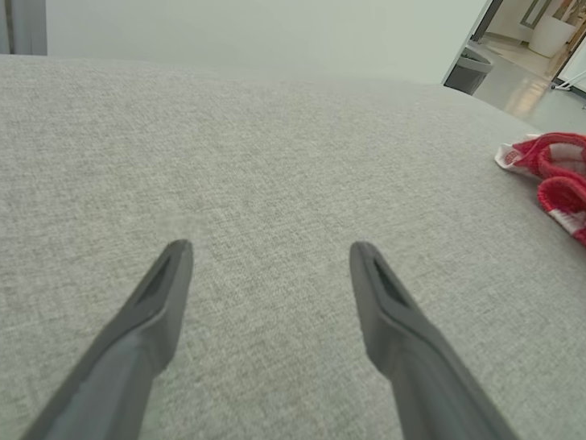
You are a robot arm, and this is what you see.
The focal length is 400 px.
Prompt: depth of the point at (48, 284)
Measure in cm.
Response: 10.3 cm

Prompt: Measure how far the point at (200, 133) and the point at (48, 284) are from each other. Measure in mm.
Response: 114 mm

